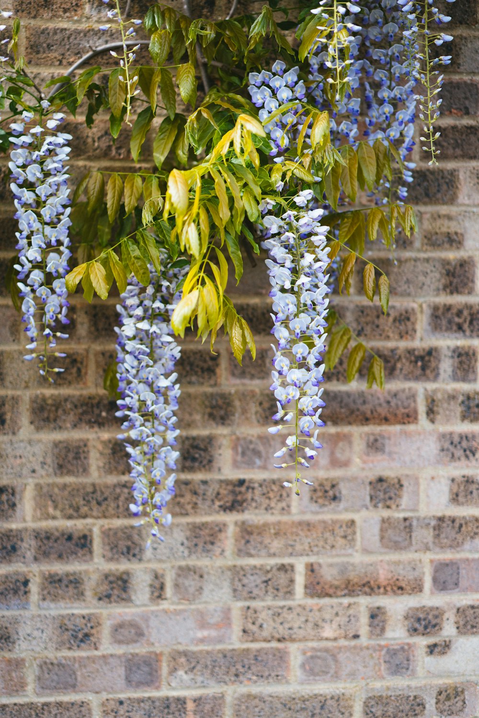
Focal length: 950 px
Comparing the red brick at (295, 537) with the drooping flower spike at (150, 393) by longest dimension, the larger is the drooping flower spike.
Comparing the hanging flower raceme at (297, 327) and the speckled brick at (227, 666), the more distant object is the speckled brick.
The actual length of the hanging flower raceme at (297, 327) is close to 0.4 m.
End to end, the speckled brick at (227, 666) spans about 0.2 m.
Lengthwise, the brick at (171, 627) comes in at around 0.2 m.
